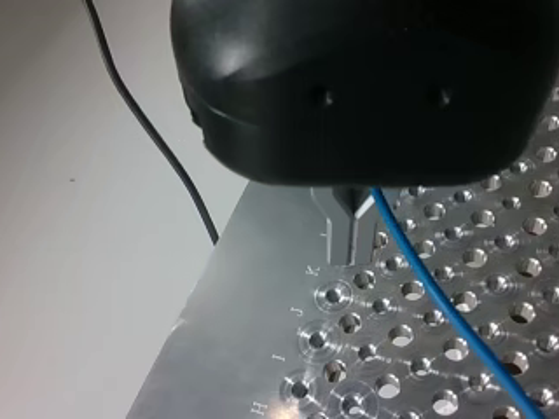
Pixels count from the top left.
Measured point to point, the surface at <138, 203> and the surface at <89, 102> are 0.4 metres apart.
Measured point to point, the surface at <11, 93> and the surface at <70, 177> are 0.5 metres apart.
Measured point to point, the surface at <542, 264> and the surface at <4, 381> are 1.1 metres apart.
